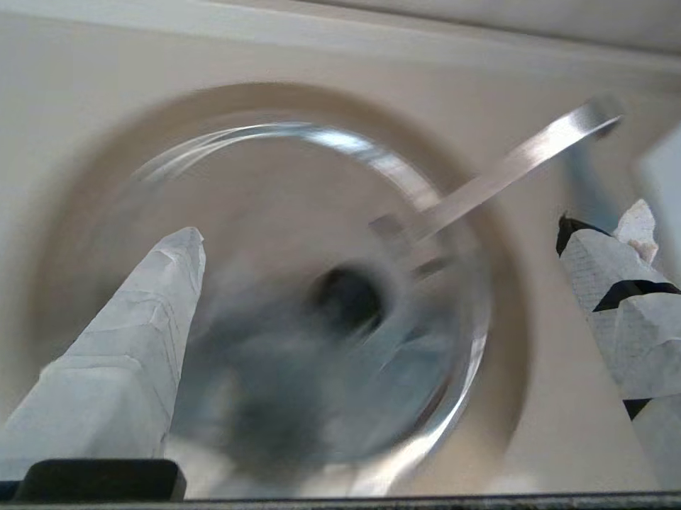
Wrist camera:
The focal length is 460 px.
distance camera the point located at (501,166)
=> The point located at (501,166) sits about 0.342 m away.
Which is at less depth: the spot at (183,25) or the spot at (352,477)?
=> The spot at (352,477) is in front.
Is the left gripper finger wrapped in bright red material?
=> No, it's whitish.
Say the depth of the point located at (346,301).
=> 0.287 m.
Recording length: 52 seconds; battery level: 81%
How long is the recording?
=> The recording is 52 seconds long.
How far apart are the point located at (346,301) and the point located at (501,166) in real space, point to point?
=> Approximately 0.162 m.
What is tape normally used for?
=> Tape is normally used to stick, wrap or hold things together.
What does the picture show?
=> A blurry view of a shiny round metallic object with a dark round spot and a metal bar across its edge, on a beige surface, between two wrapped gripper fingers.
